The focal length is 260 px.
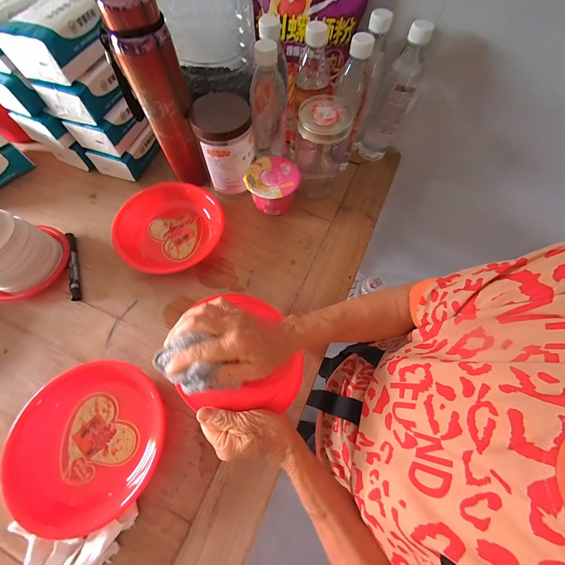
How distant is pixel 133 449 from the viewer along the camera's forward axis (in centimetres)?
35.4

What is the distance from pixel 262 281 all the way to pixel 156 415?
0.256 metres

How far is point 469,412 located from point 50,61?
25.14 inches

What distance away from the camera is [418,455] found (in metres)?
0.241

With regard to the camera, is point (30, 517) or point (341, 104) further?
point (341, 104)

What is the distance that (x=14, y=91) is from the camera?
1.334ft

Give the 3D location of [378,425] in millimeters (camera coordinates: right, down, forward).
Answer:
(114, 169, 304)

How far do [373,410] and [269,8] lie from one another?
2.081 feet

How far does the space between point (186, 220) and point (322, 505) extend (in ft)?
1.584

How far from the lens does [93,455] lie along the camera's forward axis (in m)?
0.349

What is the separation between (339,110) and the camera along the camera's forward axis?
40.4cm

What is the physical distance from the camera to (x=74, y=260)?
17.83 inches

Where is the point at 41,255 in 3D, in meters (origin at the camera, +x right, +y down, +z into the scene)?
(-0.399, -0.045, 0.425)

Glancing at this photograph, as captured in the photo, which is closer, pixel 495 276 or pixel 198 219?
pixel 495 276

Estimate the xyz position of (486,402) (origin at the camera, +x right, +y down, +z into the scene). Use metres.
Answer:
(0.151, 0.088, 0.190)

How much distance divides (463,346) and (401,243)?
0.676 meters

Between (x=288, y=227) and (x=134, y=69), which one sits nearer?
(x=134, y=69)

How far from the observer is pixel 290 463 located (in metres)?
0.285

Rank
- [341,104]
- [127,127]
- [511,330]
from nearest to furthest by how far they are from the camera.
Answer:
[511,330] → [341,104] → [127,127]

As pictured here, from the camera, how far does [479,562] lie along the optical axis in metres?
0.163

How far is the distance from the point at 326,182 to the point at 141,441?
21.87 inches

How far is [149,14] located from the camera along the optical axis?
1.042 ft

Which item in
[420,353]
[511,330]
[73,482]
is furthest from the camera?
[73,482]
